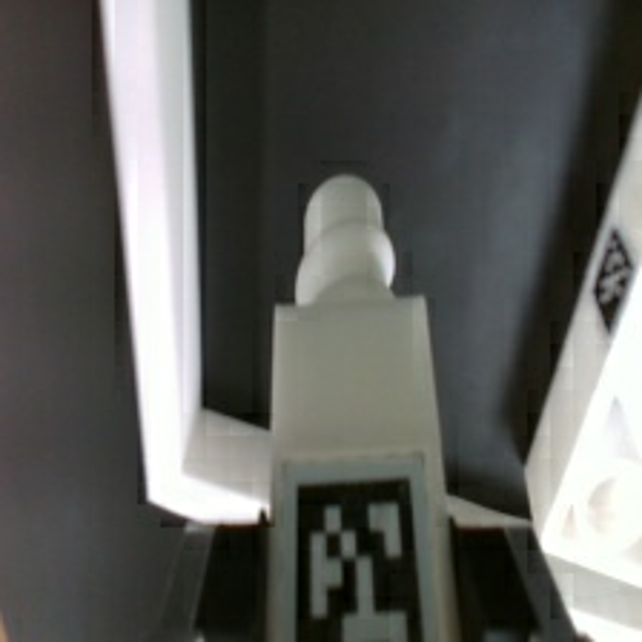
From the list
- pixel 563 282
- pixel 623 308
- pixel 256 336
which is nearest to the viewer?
pixel 623 308

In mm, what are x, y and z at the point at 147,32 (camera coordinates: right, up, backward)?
(-68, 61, -174)

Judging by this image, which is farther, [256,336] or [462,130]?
[256,336]

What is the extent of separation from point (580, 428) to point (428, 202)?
3.43 inches

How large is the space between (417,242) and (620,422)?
0.11 m

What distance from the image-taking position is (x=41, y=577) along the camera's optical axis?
1.161 feet

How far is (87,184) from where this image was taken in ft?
0.76

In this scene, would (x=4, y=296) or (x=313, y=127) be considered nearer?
(x=313, y=127)

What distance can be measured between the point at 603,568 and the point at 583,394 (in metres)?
0.06

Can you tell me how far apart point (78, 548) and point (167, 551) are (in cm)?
7.1

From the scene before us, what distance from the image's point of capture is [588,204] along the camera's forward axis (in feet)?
0.65

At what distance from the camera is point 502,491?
25.8cm

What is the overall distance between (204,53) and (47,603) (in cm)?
30.7

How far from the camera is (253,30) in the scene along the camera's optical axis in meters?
0.19

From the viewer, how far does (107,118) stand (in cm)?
21.8

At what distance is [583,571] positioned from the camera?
24.9 cm

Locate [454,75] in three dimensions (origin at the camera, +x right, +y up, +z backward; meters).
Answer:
(0.053, 0.056, -0.187)

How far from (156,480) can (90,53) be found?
0.415ft

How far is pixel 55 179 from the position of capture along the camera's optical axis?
23.3cm

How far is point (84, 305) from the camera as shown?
0.26 metres

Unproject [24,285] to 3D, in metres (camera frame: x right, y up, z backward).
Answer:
(-0.172, 0.010, -0.259)

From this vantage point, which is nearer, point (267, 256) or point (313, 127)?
point (313, 127)

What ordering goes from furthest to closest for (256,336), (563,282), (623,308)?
(256,336) > (563,282) > (623,308)
